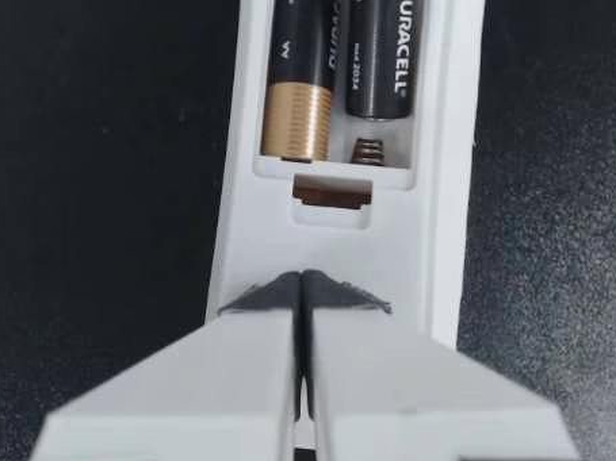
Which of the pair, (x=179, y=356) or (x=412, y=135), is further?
(x=412, y=135)

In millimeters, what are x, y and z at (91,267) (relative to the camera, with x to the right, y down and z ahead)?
(-47, 8, 187)

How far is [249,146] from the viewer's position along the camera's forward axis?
0.162 metres

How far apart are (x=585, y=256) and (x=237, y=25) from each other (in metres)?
0.091

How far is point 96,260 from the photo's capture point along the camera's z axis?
187mm

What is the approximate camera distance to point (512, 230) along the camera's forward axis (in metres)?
0.187

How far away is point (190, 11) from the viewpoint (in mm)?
192

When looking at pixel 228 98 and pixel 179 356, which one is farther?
pixel 228 98

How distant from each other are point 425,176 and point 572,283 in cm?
4.6

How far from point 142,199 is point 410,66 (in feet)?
0.212

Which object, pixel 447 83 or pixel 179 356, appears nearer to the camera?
pixel 179 356

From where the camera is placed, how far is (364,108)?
16.4cm

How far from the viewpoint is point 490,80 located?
0.622ft

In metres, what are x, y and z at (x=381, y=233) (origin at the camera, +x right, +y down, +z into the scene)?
(0.013, 0.001, 0.160)

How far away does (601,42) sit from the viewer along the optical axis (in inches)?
7.48

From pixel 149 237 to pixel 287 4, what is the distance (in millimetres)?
58

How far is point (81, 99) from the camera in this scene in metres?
0.190

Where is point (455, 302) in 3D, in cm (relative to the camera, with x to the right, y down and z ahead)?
(2.9, 1.4, 17.1)

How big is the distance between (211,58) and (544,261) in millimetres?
85

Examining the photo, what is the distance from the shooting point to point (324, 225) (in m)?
0.160

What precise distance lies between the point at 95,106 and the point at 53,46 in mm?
16
